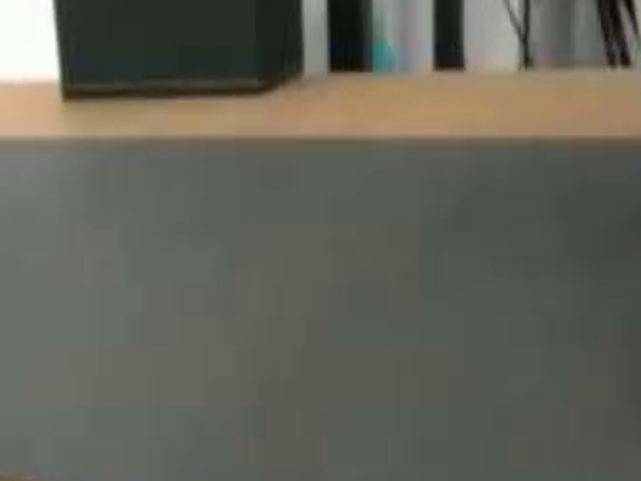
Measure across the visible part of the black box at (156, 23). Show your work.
True size ≈ 22.4 cm
Opposite edges: (58, 32), (300, 11)
Size in the image = √((300 − 58)² + (32 − 11)²) = 243 px
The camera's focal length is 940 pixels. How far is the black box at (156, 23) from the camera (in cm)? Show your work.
Distance from the camera = focal length × true size ÷ size in the image = 940 × 22.4 ÷ 243 = 86.7 cm
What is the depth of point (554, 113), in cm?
65.5
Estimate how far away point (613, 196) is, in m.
0.481
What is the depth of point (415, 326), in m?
0.364
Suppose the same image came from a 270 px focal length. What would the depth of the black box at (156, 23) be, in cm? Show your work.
Distance from the camera = focal length × true size ÷ size in the image = 270 × 22.4 ÷ 243 = 24.9 cm
